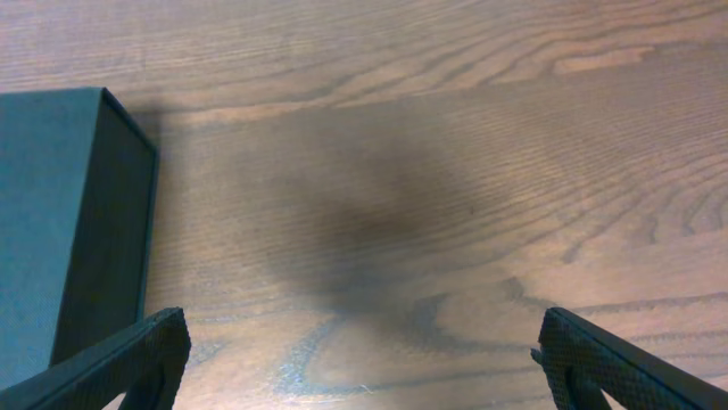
**Question:** Let me know the depth of the point at <377, 297>. In cm, please. Format: JSON
**Answer:** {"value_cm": 27}

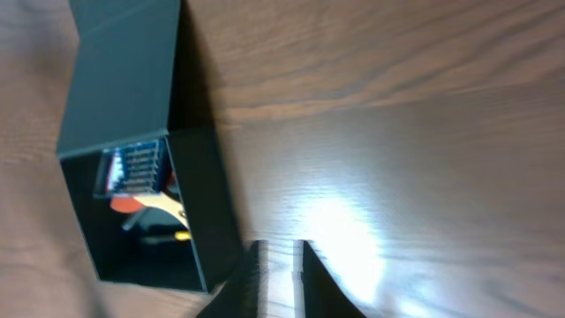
**Question:** Let me know the depth of the point at <471, 94>. In cm, please. Format: JSON
**Answer:** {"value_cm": 25}

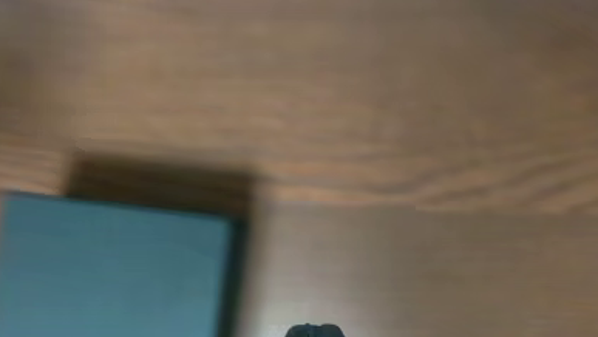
**Question:** Let me know the depth of the point at <50, 260>. In cm, please. Format: JSON
**Answer:** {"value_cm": 42}

